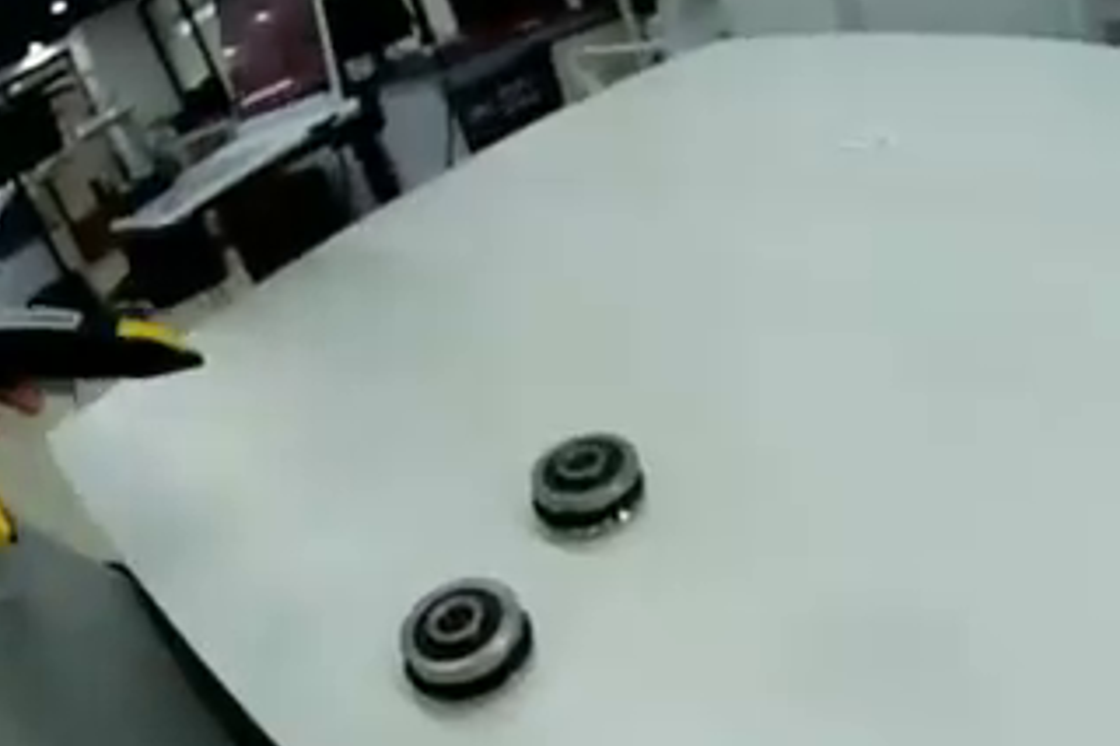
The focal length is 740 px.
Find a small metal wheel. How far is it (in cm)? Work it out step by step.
Pixel: (470, 635)
Edges: (405, 654), (531, 623)
Apparent span = sqrt((531 - 405)**2 + (654 - 623)**2) = 130 px
Real span ~ 4.2 cm
Depth = focal length * real span / apparent span = 740 * 4.2 / 130 = 23.9 cm
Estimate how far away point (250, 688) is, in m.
0.266
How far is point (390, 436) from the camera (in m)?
0.379
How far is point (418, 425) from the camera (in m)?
0.378
